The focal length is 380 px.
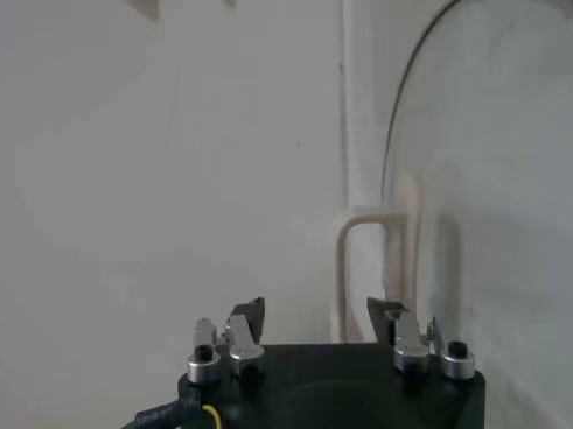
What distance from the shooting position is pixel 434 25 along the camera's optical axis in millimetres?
224

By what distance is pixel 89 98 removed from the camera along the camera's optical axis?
55.7 cm

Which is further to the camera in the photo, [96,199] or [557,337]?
[96,199]

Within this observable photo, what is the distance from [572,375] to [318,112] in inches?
19.09

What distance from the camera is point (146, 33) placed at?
1.776ft

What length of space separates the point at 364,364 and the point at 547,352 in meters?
0.07

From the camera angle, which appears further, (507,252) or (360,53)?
(360,53)

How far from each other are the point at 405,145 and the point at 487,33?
0.12 m

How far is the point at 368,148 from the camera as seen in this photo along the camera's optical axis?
426mm

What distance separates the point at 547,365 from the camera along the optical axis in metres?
0.14

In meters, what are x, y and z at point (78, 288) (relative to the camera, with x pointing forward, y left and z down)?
(0.611, 0.327, 0.117)

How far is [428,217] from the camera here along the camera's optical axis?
0.25 meters

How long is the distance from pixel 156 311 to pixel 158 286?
0.04 metres

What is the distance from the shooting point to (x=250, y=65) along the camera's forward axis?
1.810ft

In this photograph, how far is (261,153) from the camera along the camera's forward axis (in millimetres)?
575

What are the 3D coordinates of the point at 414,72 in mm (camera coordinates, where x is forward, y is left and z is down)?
(257, -87, -96)

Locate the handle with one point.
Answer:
(371, 218)

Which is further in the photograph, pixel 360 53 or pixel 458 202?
pixel 360 53
